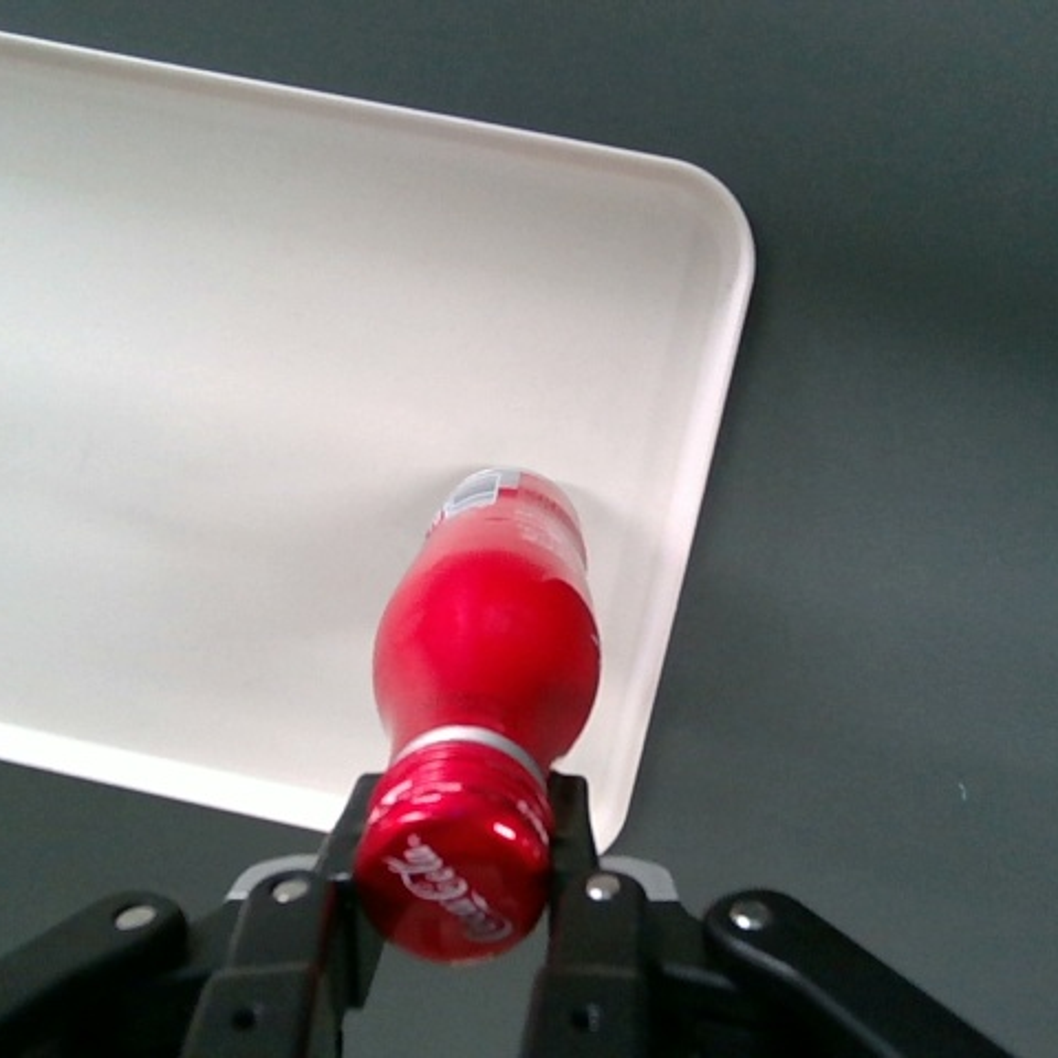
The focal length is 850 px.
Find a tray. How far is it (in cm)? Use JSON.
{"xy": [162, 340], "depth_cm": 31.8}
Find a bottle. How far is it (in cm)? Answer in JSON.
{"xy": [486, 638], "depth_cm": 16.7}
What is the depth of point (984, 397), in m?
0.307
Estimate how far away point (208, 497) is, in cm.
32.7
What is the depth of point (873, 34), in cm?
28.8
